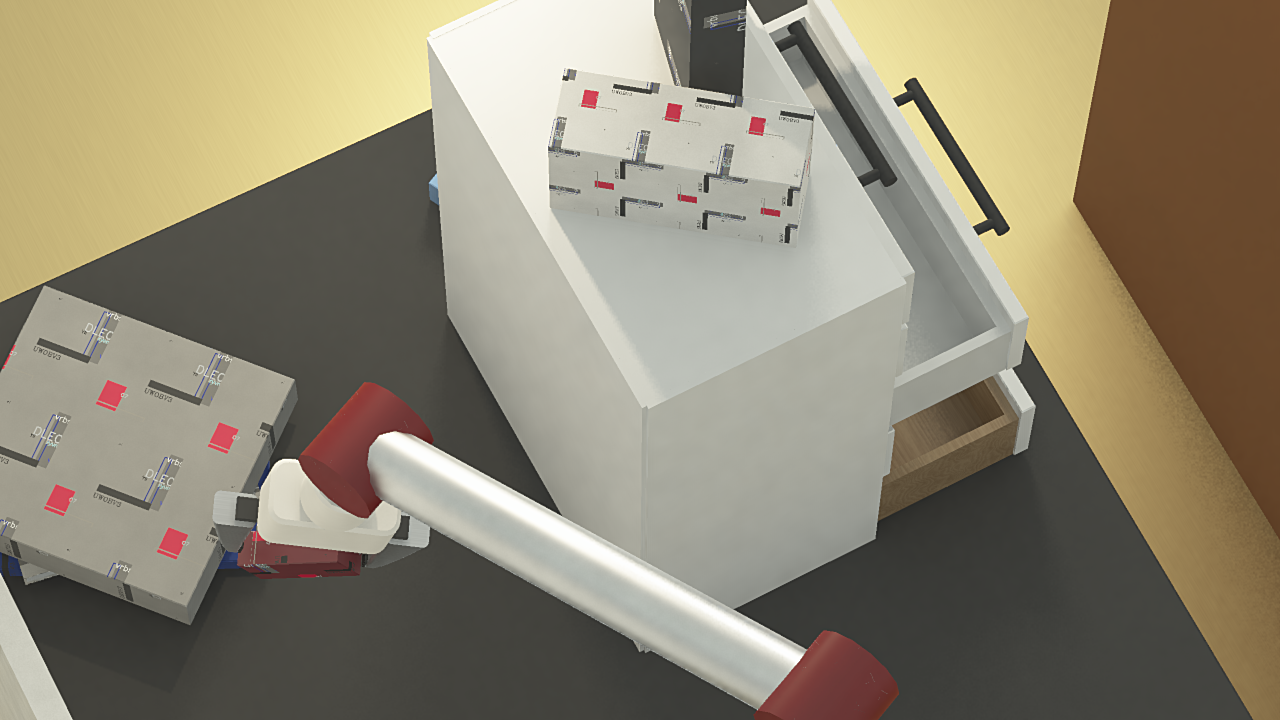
How much distance separates the camera from the surface at (134, 397)? In centimetres, please.
approximately 372 centimetres

What is the distance between the camera and the box at (295, 560)? In centimetres, please.
approximately 353 centimetres

is the surface at (4, 487) more distant from the lens than the surface at (19, 286)
no

